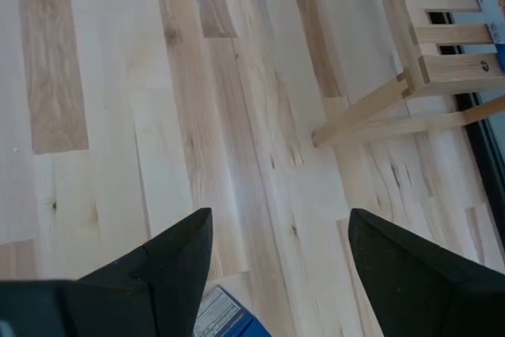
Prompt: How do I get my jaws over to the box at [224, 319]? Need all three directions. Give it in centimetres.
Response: 3.1 left / 11.1 down / 6.0 forward

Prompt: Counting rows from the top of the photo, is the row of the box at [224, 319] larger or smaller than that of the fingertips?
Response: larger

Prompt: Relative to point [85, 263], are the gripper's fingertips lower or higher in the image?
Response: higher

